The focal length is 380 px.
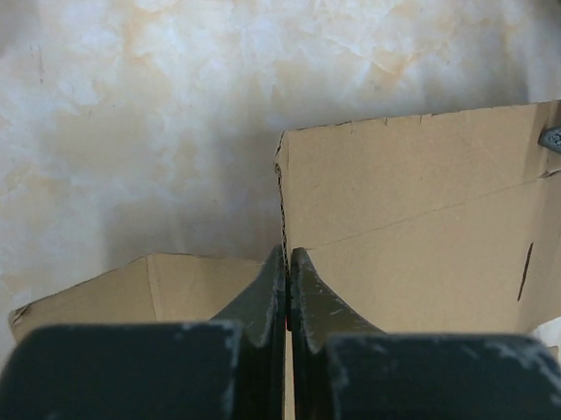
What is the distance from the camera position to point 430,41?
33.1 cm

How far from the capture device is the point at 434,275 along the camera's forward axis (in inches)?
9.27

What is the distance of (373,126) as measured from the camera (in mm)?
187

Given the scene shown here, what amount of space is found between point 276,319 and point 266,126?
208mm

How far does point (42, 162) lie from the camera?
0.22 m

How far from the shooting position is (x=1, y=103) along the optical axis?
8.31 inches

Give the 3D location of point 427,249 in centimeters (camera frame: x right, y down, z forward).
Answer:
(8.8, 2.4, 22.4)

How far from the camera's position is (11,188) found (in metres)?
0.21

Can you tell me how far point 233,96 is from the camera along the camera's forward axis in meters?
0.26

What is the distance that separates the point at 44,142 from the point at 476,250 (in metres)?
0.28

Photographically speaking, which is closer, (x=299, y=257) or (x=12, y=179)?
(x=299, y=257)

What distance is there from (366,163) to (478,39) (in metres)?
0.26

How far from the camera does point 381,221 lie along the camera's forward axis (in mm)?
201

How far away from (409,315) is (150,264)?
16.5cm

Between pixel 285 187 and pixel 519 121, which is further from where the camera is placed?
pixel 519 121

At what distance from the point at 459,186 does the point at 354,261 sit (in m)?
0.08

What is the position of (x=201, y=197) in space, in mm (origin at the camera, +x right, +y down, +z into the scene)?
(-53, -8, 254)

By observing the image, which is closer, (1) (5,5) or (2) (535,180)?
(1) (5,5)

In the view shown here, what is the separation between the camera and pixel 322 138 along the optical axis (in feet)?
0.57

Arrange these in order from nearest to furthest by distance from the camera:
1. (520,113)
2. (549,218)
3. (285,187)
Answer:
(285,187) < (520,113) < (549,218)

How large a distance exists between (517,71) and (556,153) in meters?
0.15

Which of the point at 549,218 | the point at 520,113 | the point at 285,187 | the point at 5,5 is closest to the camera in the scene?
the point at 285,187

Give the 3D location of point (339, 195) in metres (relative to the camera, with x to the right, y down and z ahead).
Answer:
(0.029, -0.007, 0.185)
